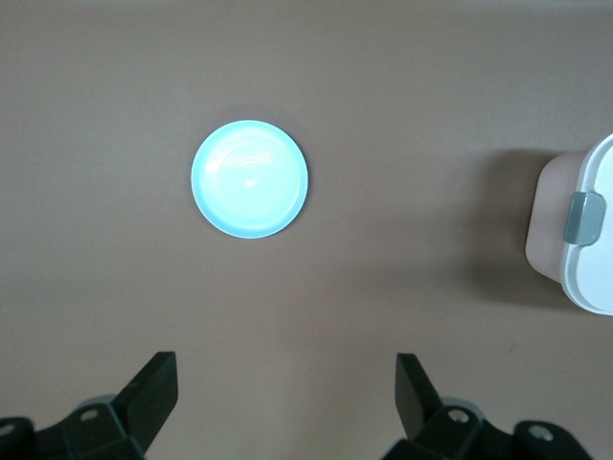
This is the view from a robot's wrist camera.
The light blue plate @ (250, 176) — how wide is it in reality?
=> Best guess: 7.3 inches.
